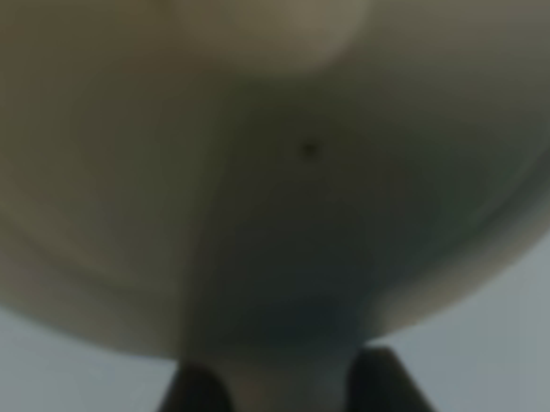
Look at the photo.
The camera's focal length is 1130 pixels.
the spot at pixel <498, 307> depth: 36 cm.
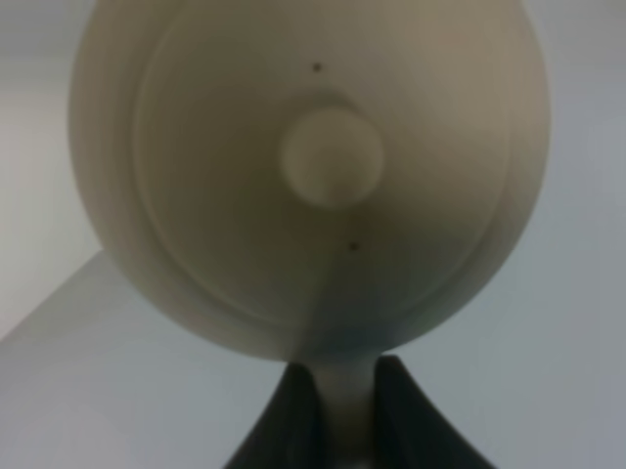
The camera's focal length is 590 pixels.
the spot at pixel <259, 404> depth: 33 cm.
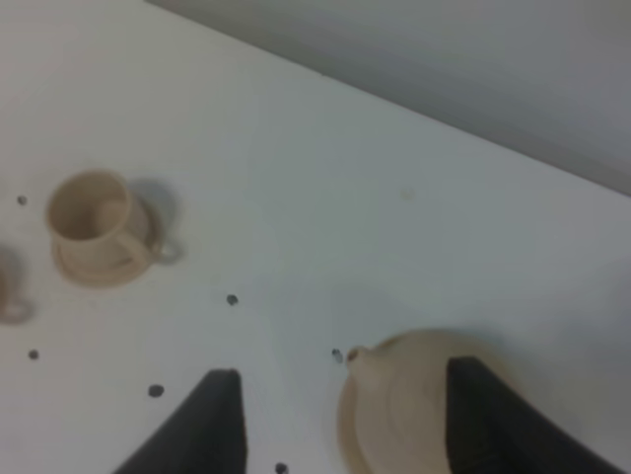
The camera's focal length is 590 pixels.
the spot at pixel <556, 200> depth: 40 cm.
